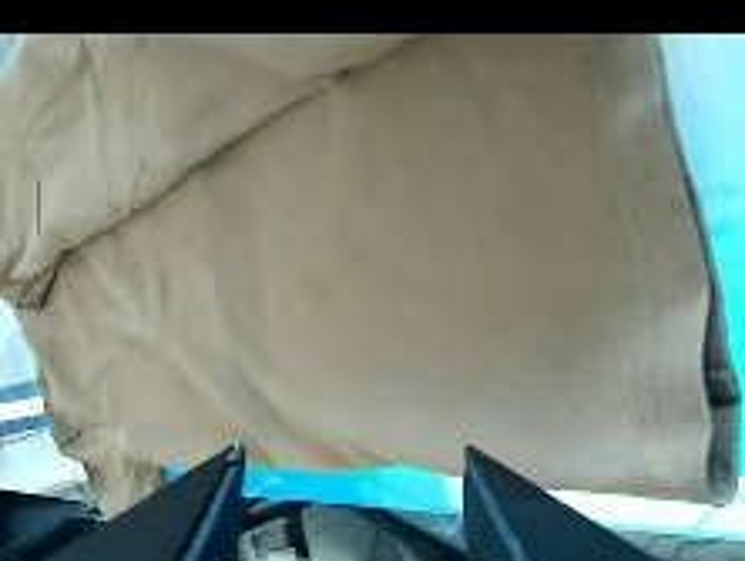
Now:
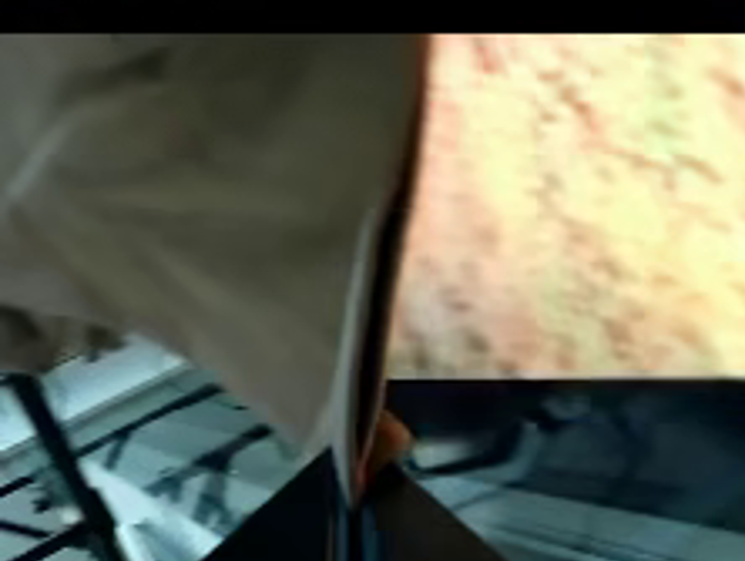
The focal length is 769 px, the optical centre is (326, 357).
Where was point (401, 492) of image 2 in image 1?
on the gripper
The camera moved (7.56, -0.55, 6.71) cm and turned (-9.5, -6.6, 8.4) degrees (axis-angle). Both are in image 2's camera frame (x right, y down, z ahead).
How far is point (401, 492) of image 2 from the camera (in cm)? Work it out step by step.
In image 1: it moves with the camera, so can't triangulate
Estimated depth ≈ 16.5 cm
